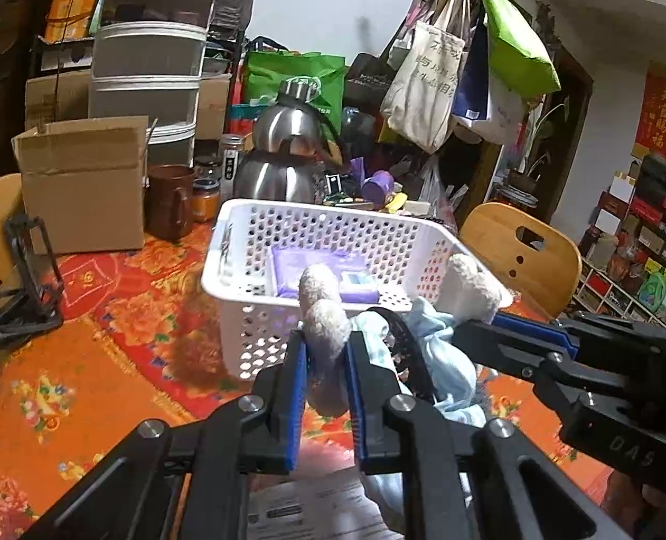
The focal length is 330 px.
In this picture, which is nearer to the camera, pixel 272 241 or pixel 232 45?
pixel 272 241

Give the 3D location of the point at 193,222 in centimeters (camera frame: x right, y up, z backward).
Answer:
(-25.2, 8.5, -54.2)

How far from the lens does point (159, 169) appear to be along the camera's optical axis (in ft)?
1.622

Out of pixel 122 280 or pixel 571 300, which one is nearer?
pixel 122 280

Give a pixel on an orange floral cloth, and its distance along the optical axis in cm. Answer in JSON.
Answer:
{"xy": [69, 372], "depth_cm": 24.3}

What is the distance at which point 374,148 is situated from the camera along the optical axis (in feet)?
4.187

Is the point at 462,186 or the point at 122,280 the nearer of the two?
the point at 122,280

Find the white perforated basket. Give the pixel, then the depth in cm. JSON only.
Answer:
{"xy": [247, 259], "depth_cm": 42.7}

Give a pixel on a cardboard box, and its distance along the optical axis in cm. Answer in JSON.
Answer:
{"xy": [79, 187], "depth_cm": 35.3}

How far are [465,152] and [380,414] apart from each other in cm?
119.0

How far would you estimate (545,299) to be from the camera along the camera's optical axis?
761mm

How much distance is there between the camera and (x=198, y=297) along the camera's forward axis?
0.403 m

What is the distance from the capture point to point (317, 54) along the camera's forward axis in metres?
0.993

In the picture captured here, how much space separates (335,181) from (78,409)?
65.0 cm

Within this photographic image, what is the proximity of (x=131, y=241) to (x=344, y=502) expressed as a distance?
1.521 feet

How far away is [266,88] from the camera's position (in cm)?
102.3

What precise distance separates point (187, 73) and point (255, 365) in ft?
1.757

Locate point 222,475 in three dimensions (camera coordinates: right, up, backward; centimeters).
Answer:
(-2.3, -4.4, -5.6)

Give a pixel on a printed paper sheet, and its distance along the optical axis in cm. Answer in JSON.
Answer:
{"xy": [312, 530], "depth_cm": 16.6}

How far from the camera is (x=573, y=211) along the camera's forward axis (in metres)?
2.560

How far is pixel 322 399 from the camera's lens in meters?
0.120
